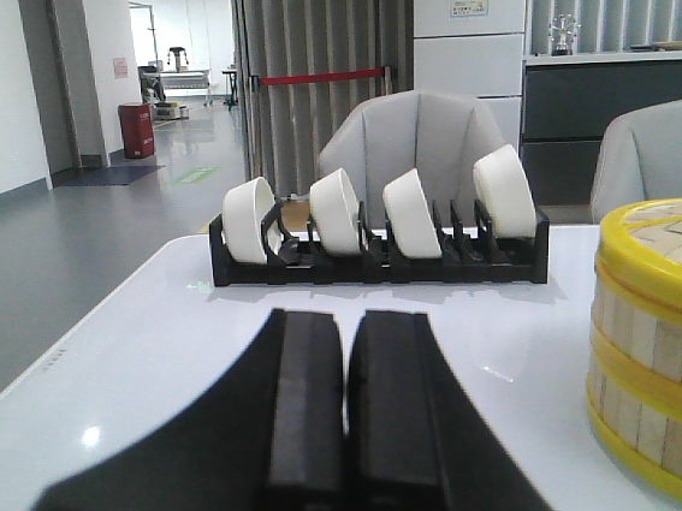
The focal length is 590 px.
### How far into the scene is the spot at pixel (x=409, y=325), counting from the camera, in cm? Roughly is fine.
About 12 centimeters.

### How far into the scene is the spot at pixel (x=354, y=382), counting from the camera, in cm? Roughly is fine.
About 11 centimeters.

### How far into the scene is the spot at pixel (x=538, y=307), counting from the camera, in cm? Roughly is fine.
About 63 centimeters.

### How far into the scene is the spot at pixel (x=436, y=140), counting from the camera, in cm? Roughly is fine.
About 149 centimeters.

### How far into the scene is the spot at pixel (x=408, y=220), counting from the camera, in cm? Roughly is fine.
About 68 centimeters.

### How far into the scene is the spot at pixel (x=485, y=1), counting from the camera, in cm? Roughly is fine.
About 290 centimeters.

